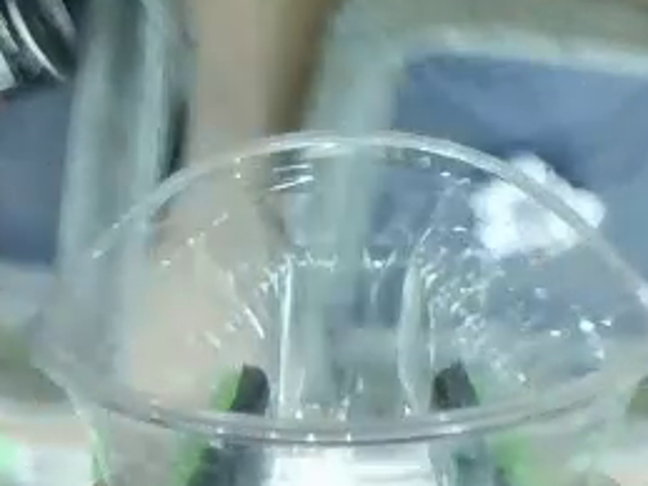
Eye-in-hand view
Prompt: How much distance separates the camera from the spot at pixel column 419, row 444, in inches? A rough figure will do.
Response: 4

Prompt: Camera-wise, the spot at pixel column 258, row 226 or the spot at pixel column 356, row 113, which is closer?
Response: spot at pixel column 258, row 226

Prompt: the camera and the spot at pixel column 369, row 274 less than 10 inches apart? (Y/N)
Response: Y.

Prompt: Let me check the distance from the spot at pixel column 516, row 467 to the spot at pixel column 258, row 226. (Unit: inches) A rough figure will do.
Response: 3

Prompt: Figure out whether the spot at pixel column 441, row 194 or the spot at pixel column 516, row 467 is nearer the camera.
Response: spot at pixel column 516, row 467

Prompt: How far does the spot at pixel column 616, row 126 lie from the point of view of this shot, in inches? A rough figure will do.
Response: 17

